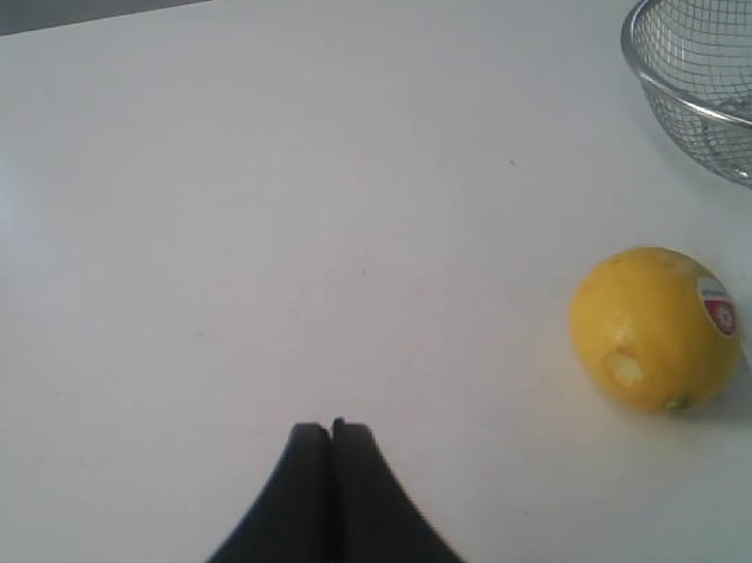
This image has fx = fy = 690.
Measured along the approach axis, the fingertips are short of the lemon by 11.8 centimeters.
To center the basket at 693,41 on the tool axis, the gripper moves 22.0 centimeters right and 6.6 centimeters up.
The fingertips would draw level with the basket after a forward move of 33.9 centimeters.
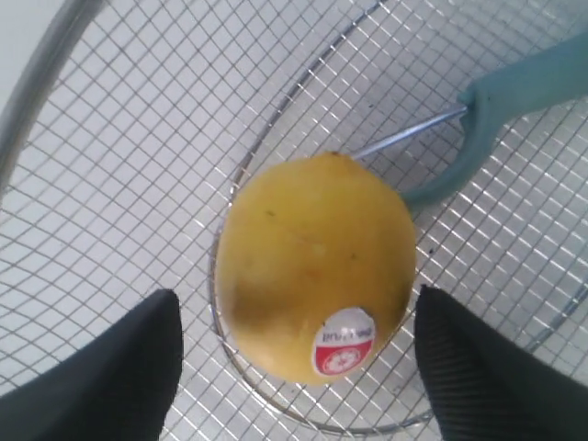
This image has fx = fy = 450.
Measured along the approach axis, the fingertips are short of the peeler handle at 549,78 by 6.0 centimeters.
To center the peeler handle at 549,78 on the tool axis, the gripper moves 8.6 centimeters right and 5.6 centimeters up.
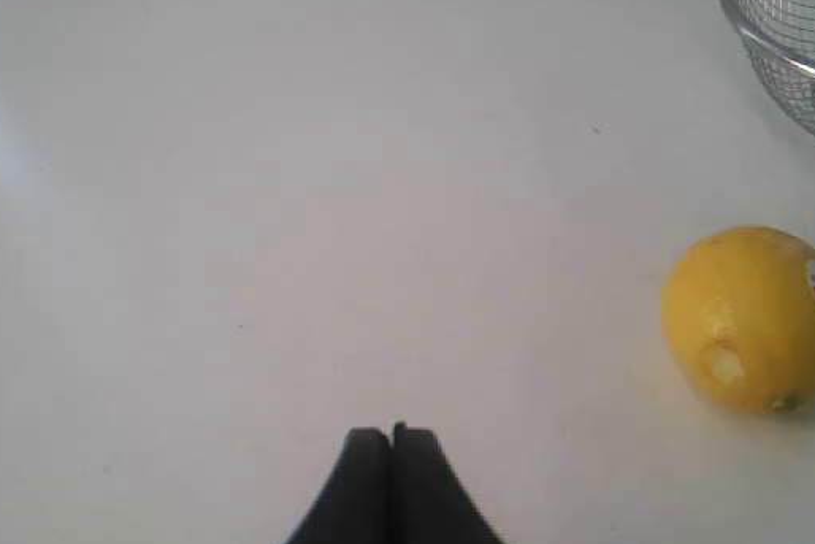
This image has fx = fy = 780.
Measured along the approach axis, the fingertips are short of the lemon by 11.8 centimeters.
